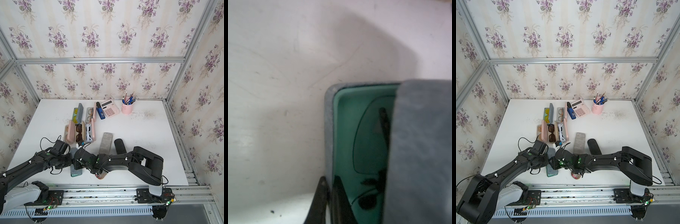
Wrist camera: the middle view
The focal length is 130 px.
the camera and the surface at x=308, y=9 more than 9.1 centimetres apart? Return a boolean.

false

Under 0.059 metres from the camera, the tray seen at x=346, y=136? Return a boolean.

false

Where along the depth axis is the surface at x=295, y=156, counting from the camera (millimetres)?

around 87 millimetres

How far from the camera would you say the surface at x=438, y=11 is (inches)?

around 3.8 inches

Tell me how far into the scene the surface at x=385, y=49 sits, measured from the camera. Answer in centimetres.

around 8.9 centimetres

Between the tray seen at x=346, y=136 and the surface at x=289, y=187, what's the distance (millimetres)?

around 54 millimetres

